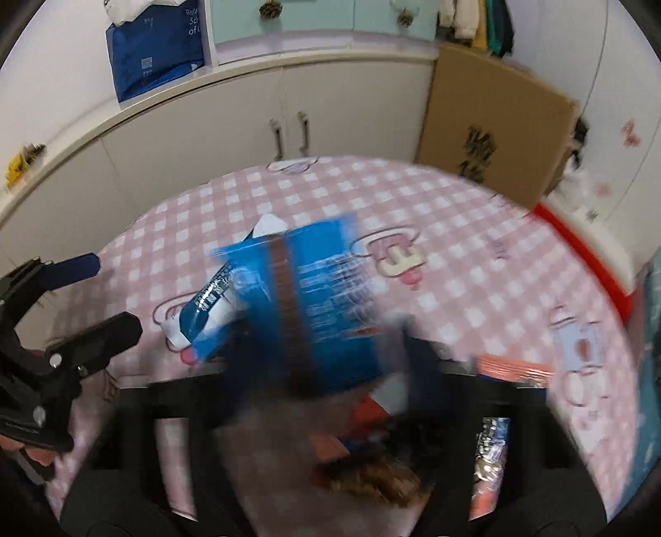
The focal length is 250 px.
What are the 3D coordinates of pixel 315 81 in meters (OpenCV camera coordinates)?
(-0.035, -0.387, 0.472)

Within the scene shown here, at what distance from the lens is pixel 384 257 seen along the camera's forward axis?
168 mm

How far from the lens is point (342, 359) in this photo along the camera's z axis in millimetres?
107

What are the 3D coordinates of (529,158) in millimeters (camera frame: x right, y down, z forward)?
(547, -267, 506)

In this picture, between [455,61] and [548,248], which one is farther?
[455,61]

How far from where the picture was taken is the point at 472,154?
660 millimetres

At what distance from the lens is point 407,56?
540mm

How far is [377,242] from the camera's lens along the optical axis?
176 millimetres

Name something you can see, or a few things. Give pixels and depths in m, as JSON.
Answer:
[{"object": "orange-and-dark wrapper", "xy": [372, 450], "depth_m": 0.089}, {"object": "blue snack bag", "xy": [314, 306], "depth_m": 0.108}]

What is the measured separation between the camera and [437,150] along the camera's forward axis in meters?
0.770

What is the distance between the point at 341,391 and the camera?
0.364ft

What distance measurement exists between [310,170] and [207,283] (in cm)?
13.8

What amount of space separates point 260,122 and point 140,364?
1.641 feet

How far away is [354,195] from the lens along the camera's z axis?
8.14 inches

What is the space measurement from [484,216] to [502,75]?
0.585m

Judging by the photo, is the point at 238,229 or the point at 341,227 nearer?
the point at 341,227

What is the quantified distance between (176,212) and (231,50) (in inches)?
18.27

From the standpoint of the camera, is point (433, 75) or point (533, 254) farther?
point (433, 75)
